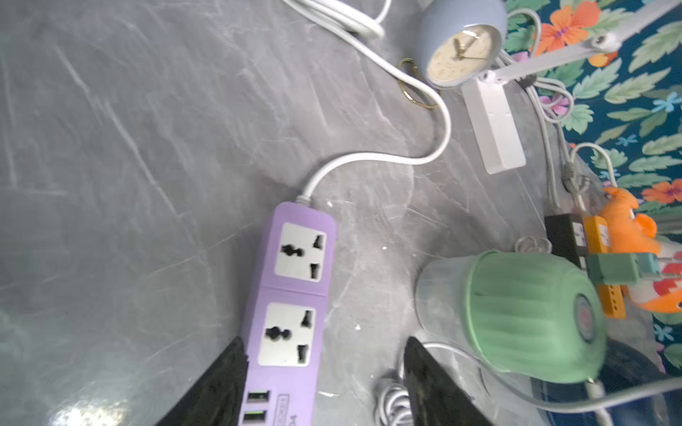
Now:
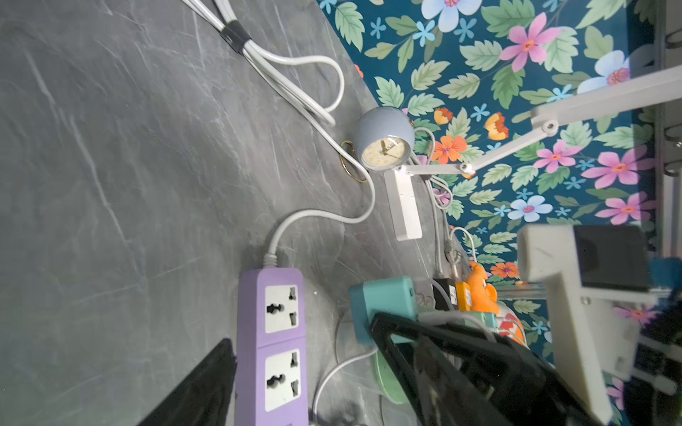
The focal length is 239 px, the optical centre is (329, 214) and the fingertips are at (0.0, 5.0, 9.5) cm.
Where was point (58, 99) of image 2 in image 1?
[91, 87]
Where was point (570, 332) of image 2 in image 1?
out of view
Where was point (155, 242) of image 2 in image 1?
[205, 213]
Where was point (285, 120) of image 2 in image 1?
[323, 51]
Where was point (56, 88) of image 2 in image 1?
[87, 76]
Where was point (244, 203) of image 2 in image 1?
[289, 159]
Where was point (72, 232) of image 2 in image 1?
[131, 213]
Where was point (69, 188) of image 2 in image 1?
[119, 172]
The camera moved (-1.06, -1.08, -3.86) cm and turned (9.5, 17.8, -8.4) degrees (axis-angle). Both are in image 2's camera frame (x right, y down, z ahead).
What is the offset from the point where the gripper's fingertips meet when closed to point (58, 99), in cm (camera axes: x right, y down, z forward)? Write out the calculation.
Match in image 1: (91, 87)
Lens distortion: small
Corrected for the turn = (91, 87) rotated by (-9.5, -17.8, 8.4) degrees = (-52, 39)
Shift in x = -52 - 58 = -110 px
Pixels from centre = -52 - 329 = -381 px
Depth = (focal length * move right - pixels from centre * move ahead) / shift = (239 * (-1.06) - (-381) * (-3.86)) / (-110) = (-253.34 - 1470.66) / (-110) = -1724 / (-110) = 15.7 cm
Right of the camera ≈ -17.9 cm
Down from the camera ≈ -7.1 cm
Offset = (right, down, depth) - fingertips = (-17.9, -7.1, 15.7) - (0.0, 5.0, 9.5) = (-17.9, -12.1, 6.2) cm
If I closed now, would that point be between the fingertips? no
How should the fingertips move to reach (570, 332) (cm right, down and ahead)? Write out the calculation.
Match in image 1: out of view, so can't triangulate
Depth by eye ≈ 11.3 cm
Right of the camera ≈ 11.5 cm
Down from the camera ≈ 5.3 cm
Offset = (right, down, depth) - fingertips = (11.5, 5.3, 11.3) - (0.0, 5.0, 9.5) = (11.5, 0.3, 1.8) cm
If I closed now, would that point be between the fingertips? no
